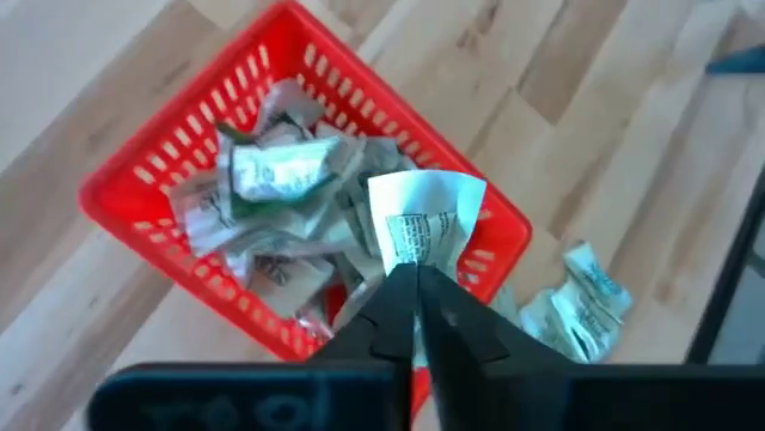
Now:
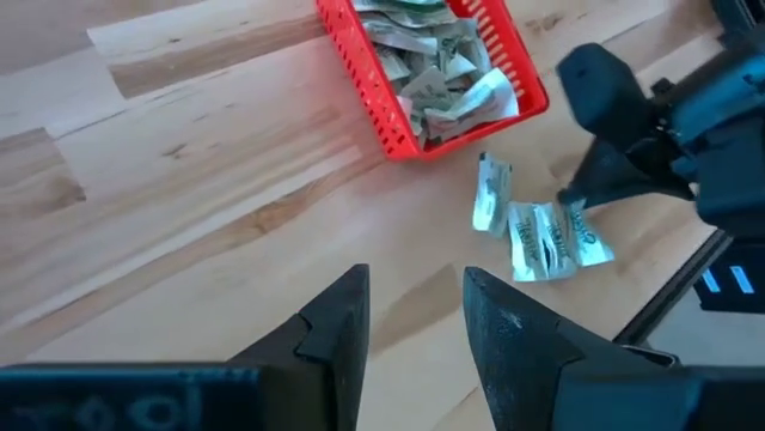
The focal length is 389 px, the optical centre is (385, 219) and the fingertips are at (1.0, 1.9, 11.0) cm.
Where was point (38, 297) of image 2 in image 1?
out of view
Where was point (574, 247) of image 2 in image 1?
[607, 314]
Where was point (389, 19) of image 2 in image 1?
[272, 231]
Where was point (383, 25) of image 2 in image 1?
[269, 242]
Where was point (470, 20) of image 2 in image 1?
[384, 139]
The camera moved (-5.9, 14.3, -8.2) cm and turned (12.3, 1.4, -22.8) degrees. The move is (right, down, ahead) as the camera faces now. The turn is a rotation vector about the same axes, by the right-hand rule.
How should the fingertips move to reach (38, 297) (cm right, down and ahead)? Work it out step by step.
Same point in image 1: out of view, so can't triangulate
Depth by eye: about 18.6 cm
Right of the camera: about -16.8 cm
Down from the camera: about 3.8 cm
From the fingertips = (right, down, depth) - fingertips = (-16.8, 3.8, 18.6) - (1.0, 1.9, 11.0) = (-17.8, 1.9, 7.6) cm
Between the fingers? no
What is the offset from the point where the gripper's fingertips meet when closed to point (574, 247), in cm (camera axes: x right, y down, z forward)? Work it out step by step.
Same point in image 1: (607, 314)
Lens distortion: small
Corrected for the turn = (607, 314) rotated by (-12.3, -1.4, 22.8) degrees = (541, 493)
Disparity in y = 493 - 247 = 246 px
Pixels from centre = 493 - 219 = 274 px
Depth = (focal length * move down - pixels from centre * move ahead) / disparity = (389 * 14.3 - 274 * (-8.2)) / 246 = (5562.7 - (-2246.8)) / 246 = 7809.5 / 246 = 31.7 cm
Right of the camera = (x - centre x) * depth / focal length = (574 - 385) * 31.7 / 389 = 15.4 cm
Down from the camera = (y - centre y) * depth / focal length = (247 - 219) * 31.7 / 389 = 2.3 cm
From the fingertips = (right, down, depth) - fingertips = (15.4, 2.3, 31.7) - (1.0, 1.9, 11.0) = (14.4, 0.4, 20.7) cm
Between the fingers? no
